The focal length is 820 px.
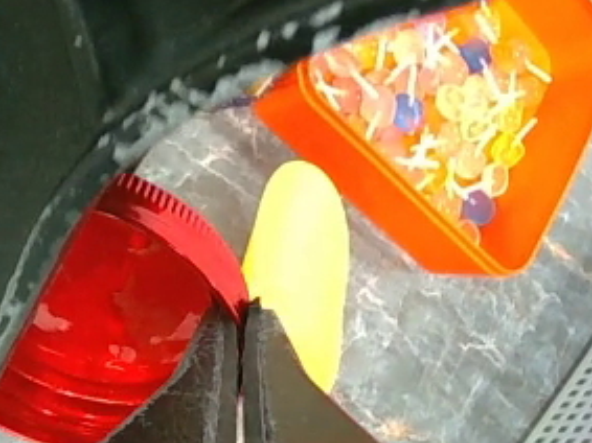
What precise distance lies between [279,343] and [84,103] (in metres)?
0.06

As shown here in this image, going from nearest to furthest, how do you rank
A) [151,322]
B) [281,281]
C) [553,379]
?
[151,322], [281,281], [553,379]

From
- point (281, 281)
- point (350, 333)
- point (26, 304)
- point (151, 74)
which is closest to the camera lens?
point (151, 74)

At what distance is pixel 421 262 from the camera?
0.49m

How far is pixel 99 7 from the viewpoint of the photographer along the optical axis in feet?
0.25

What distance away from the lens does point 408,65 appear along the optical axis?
1.586 feet

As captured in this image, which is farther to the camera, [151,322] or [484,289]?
[484,289]

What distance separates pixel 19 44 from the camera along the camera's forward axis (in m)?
0.08

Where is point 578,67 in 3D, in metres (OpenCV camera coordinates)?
(0.183, -0.100, 0.538)

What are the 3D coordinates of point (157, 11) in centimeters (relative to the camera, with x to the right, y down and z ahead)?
(-1.3, -1.9, 7.4)

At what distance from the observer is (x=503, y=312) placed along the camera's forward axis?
537 mm

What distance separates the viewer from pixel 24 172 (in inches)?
3.63

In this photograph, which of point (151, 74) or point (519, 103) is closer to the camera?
point (151, 74)

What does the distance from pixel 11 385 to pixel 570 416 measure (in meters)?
0.43

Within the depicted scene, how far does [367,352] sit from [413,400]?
4.6 centimetres

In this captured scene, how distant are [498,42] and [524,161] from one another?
7.8cm

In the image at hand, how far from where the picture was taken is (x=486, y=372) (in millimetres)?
528

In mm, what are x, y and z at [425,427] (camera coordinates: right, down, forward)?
(78, 124, 499)

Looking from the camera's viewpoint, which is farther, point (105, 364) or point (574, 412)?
point (574, 412)

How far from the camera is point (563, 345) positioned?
56.8cm

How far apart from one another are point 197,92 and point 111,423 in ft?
0.36

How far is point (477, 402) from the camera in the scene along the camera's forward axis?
523 mm

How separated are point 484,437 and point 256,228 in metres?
0.24
